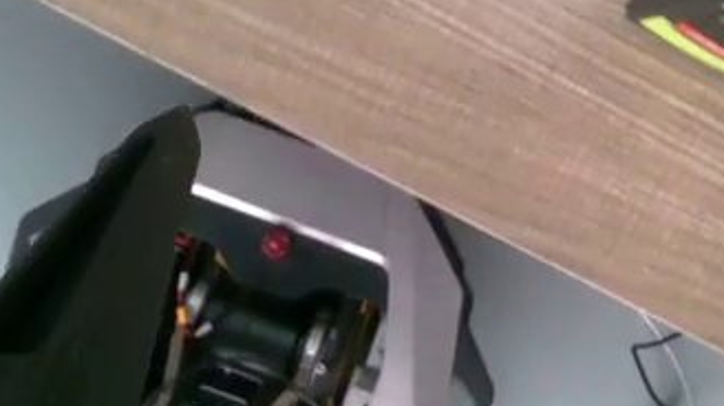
Which of the two, the spot at (x=323, y=230) or the spot at (x=510, y=133), is further from the camera? -> The spot at (x=323, y=230).
Please determine whether the spot at (x=705, y=98) is closer to the camera than the spot at (x=323, y=248). (Y/N) -> Y.
I need to know which of the spot at (x=82, y=234) and the spot at (x=555, y=54) is farther from the camera. -> The spot at (x=555, y=54).
depth from camera for the spot at (x=360, y=133) -> 27.6 cm.
dist the spot at (x=510, y=133) to the spot at (x=555, y=54)? -> 3.4 cm.
Using depth, how far is the spot at (x=323, y=248) from the spot at (x=705, y=98)? -> 57.9 cm.
